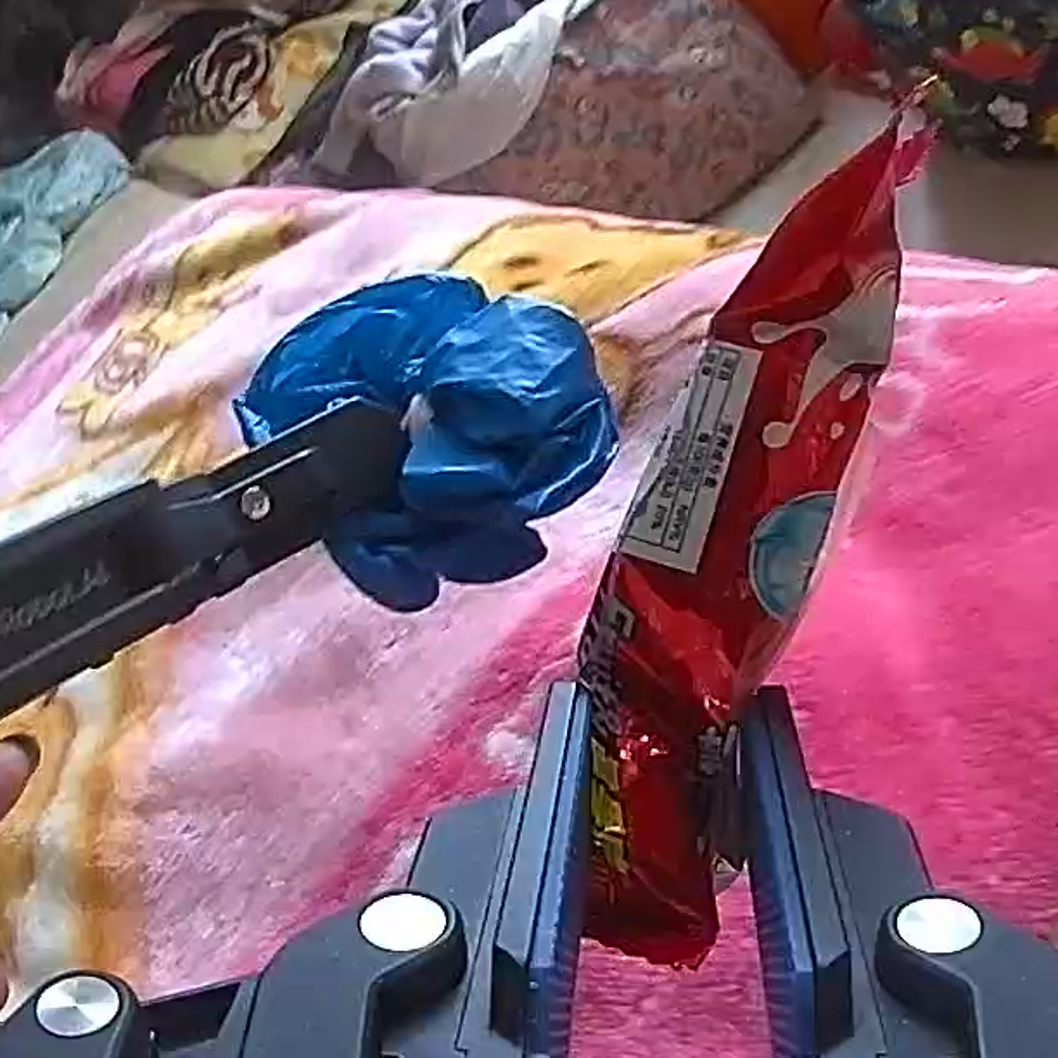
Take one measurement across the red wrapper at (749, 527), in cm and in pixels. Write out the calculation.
Physical size ~ 2.3 cm
Opposite edges: (638, 494), (821, 549)
Apparent size = sqrt((821 - 638)**2 + (549 - 494)**2) = 191 px
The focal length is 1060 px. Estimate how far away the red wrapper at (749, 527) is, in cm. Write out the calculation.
Depth = focal length * physical size / apparent size = 1060 * 2.3 / 191 = 12.8 cm
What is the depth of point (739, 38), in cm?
143.5
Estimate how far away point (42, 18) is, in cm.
138.1
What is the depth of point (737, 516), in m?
0.123
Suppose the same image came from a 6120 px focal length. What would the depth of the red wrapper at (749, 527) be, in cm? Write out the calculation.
Depth = focal length * physical size / apparent size = 6120 * 2.3 / 191 = 73.7 cm
